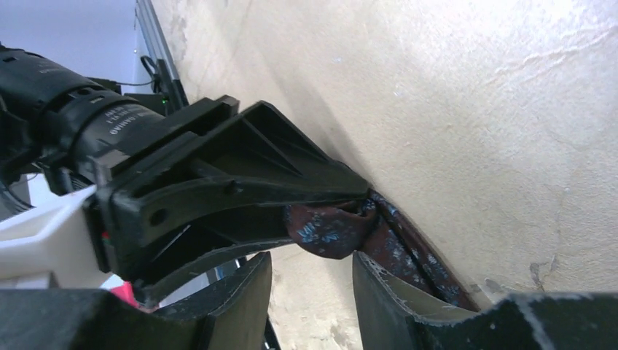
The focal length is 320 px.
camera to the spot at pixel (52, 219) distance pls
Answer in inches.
4.5 inches
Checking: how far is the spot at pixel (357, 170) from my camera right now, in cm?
19.8 centimeters
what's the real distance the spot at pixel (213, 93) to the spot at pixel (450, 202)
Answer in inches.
12.5 inches
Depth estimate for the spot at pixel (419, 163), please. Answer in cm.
16.1 centimeters
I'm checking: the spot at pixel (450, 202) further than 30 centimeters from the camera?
no
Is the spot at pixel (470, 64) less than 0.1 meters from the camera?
no
